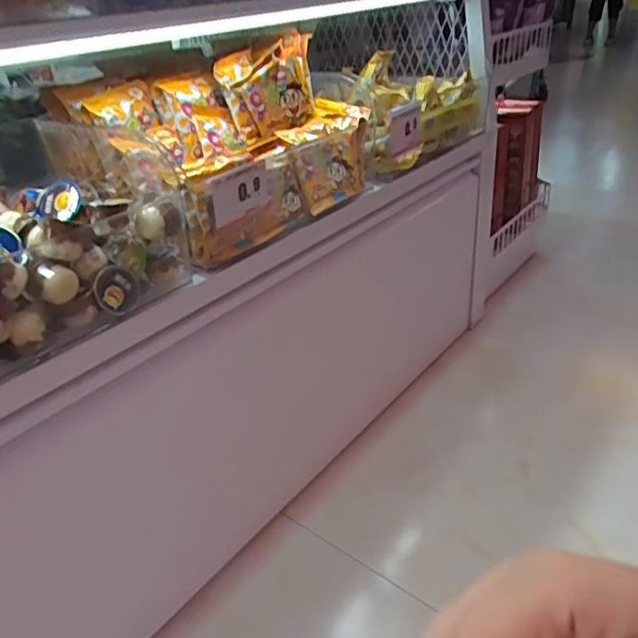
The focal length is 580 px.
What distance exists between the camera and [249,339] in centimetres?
77.0

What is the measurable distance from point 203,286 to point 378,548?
426 mm

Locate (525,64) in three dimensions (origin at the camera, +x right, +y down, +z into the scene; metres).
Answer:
(0.384, -0.474, 1.085)

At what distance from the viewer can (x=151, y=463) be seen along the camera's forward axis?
2.407 ft

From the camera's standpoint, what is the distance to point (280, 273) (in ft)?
2.396

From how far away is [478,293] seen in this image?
1158 millimetres

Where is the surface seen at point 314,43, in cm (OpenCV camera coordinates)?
(-1.0, -57.2, 120.9)

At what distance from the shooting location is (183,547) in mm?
750

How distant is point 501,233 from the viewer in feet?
3.844

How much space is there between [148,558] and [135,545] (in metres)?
0.024

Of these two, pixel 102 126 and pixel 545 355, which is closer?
pixel 102 126

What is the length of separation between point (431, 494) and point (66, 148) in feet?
2.187

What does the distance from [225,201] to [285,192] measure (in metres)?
0.115

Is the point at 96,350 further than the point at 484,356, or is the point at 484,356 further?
the point at 484,356

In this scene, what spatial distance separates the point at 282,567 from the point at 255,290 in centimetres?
35.8

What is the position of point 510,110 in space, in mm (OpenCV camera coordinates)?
(402, -437, 1223)

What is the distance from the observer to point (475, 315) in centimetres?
116.6

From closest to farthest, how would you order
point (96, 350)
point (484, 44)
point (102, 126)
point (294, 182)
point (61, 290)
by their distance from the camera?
point (61, 290) < point (96, 350) < point (102, 126) < point (294, 182) < point (484, 44)

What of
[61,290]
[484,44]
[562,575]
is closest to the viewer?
[562,575]

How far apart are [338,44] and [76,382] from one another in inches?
36.65

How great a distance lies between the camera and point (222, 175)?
591 millimetres

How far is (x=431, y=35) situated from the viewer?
3.533ft

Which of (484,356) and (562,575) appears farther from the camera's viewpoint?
(484,356)
